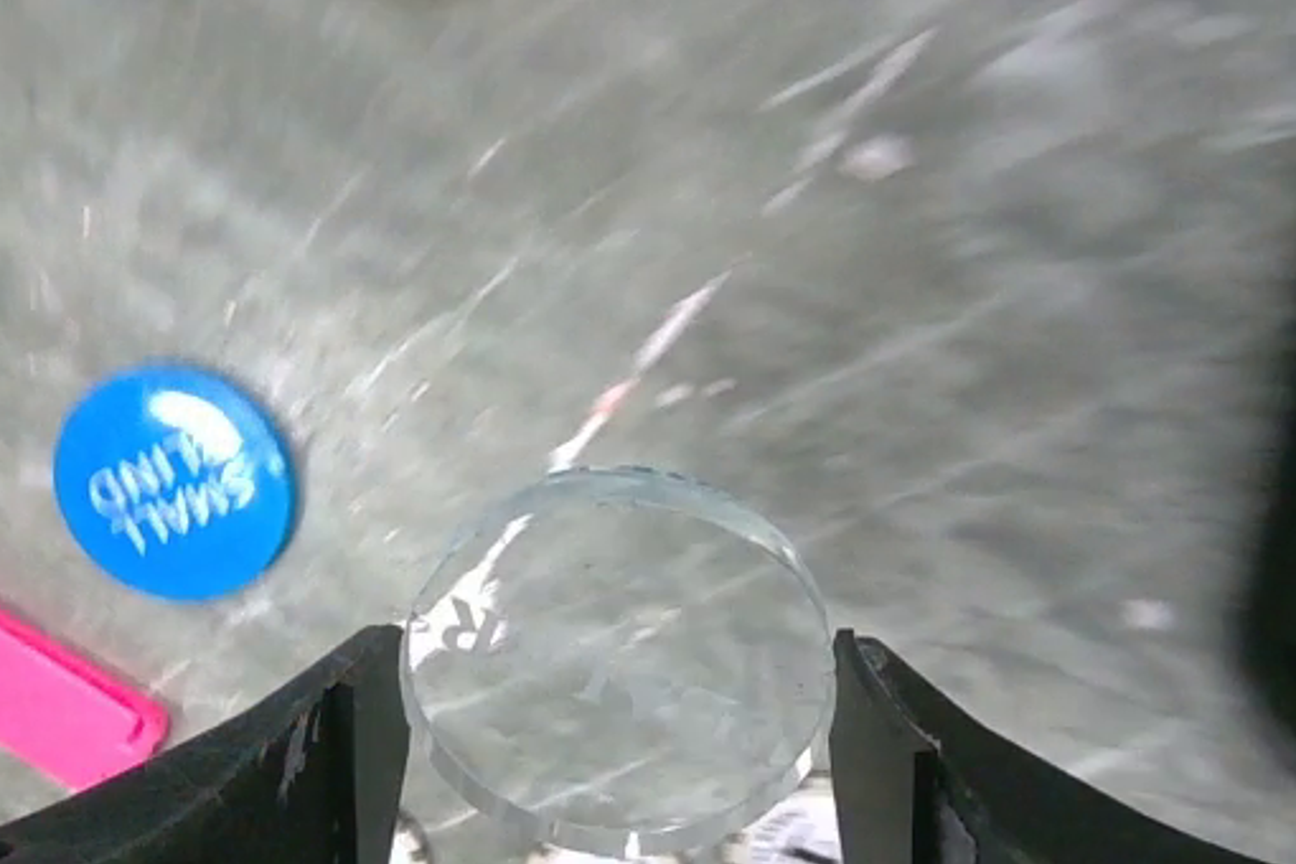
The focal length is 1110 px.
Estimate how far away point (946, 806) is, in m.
0.086
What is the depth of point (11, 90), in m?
0.213
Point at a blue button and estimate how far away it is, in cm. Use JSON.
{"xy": [174, 481], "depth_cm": 22.8}
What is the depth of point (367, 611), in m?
0.240
